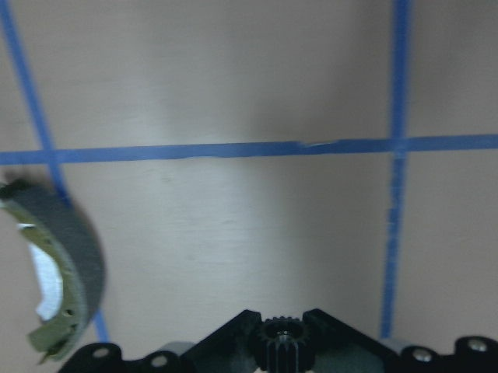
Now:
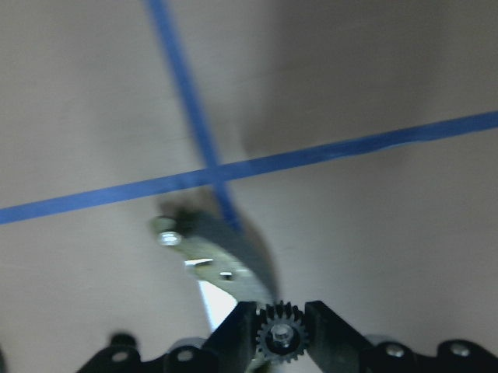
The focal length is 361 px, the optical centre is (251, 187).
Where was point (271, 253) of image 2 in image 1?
[97, 230]
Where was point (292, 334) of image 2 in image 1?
on the gripper
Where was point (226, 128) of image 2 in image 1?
[59, 120]
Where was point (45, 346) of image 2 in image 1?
out of view
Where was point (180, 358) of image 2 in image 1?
on the gripper
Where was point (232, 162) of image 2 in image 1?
[63, 149]
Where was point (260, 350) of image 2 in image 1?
on the gripper
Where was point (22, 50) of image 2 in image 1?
out of view
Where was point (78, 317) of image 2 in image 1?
out of view
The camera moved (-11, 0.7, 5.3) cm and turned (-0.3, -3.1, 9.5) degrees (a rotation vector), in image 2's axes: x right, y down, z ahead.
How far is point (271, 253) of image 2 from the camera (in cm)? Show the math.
In image 1: (97, 230)
Lens distortion: small
Without the rotation = (97, 230) rotated by (0.3, 3.1, -9.5) degrees = (128, 250)
Disparity in x = 128 - 271 = -143 px
Pixels from centre = 128 - 251 = -123 px
Depth = (focal length * move right - pixels from centre * move ahead) / disparity = (361 * (-11) - (-123) * 5.3) / (-143) = (-3971 - (-651.9)) / (-143) = -3319.1 / (-143) = 23.2 cm
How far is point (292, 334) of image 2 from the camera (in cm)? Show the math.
In image 1: it moves with the camera, so can't triangulate
Depth by eye: about 12.3 cm
